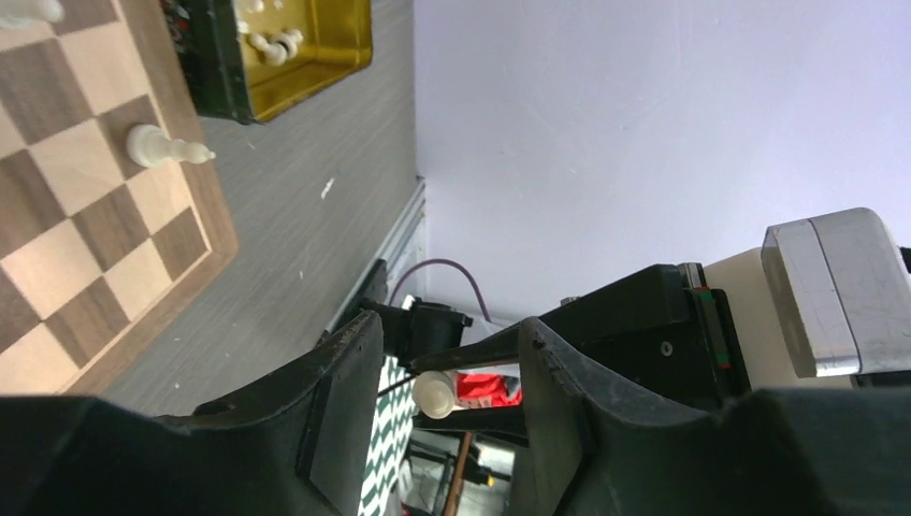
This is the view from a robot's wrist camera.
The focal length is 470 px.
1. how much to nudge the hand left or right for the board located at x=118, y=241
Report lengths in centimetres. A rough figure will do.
Just about 15 cm to the left.
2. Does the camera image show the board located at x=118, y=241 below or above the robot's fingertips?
The board located at x=118, y=241 appears above the robot's fingertips in the camera image.
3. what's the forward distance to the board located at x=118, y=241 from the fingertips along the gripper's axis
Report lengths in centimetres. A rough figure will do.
6 cm in the pointing direction.
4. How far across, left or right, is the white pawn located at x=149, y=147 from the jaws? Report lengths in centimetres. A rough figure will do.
Close to 14 cm to the left.
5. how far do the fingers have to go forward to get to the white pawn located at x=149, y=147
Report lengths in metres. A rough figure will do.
Approx. 0.09 m.
